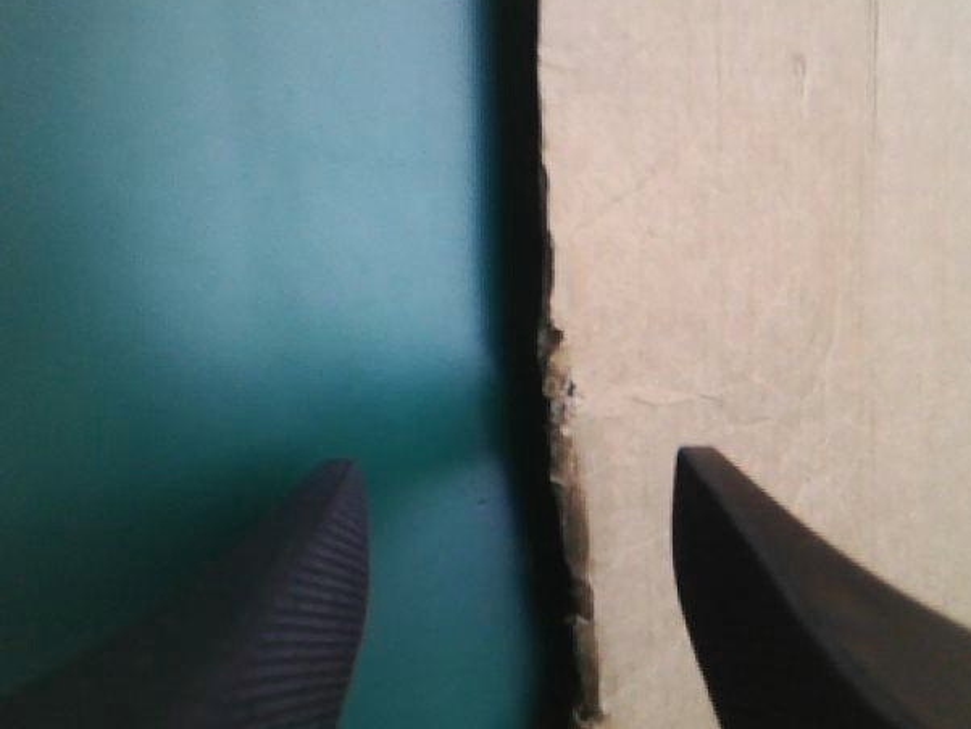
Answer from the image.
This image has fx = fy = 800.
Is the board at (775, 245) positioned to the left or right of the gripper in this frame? Right.
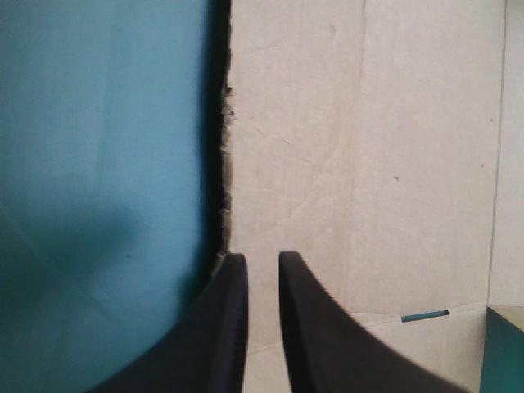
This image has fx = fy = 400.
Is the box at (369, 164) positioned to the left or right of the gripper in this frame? Right.
